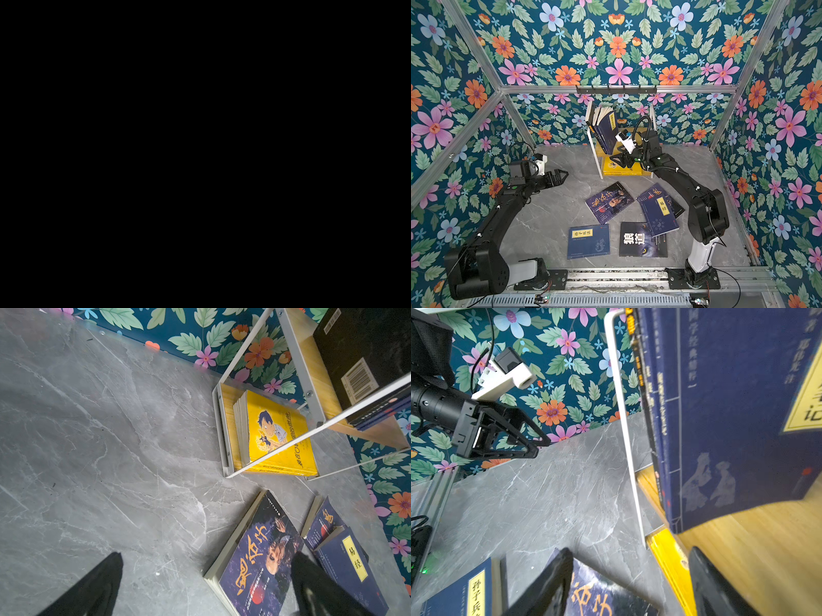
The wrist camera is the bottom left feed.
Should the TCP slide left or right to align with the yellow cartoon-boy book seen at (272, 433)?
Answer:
right
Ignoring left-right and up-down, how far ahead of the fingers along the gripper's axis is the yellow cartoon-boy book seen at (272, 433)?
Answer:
That'd be 297 millimetres.
